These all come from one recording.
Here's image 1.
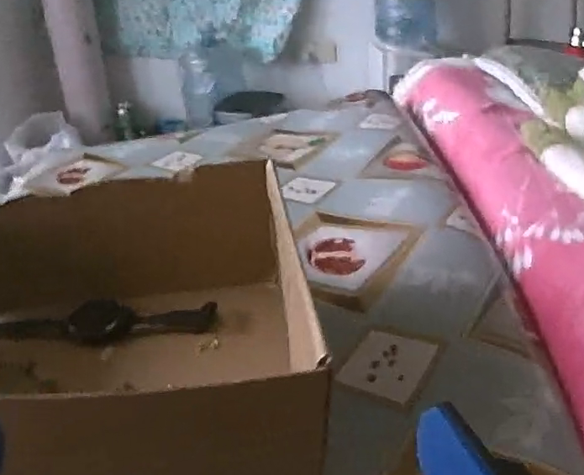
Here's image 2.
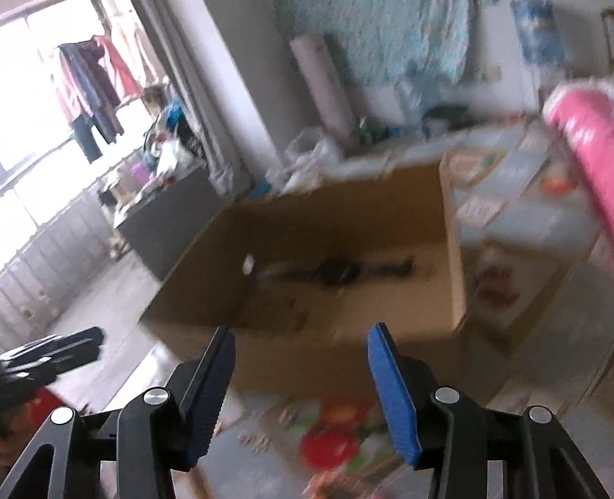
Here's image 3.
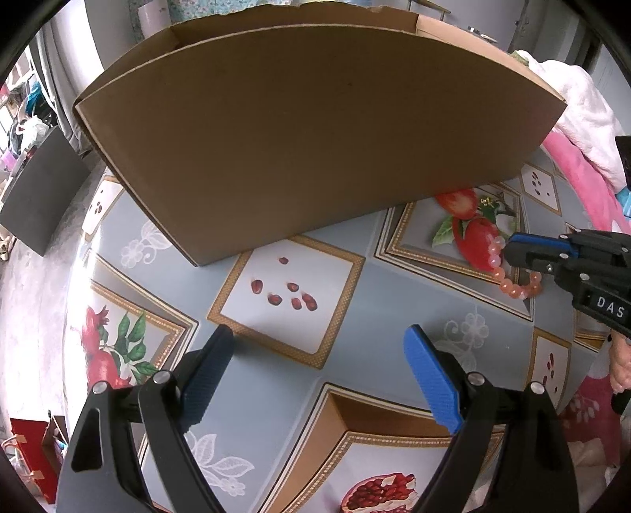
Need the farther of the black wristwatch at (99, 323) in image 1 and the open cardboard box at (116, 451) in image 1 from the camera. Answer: That would be the black wristwatch.
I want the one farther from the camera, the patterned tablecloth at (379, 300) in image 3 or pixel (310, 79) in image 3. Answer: My answer is the patterned tablecloth at (379, 300) in image 3.
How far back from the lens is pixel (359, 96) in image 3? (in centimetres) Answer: About 6.6 cm from the camera.
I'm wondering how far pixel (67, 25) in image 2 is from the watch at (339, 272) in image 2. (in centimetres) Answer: It's about 304.1 cm.
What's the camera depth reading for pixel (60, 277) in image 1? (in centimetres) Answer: Somewhere near 40.6 cm.
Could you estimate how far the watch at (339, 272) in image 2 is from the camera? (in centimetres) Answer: Depth: 38.7 cm.
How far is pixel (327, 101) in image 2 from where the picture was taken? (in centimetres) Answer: 184.7 cm or so.
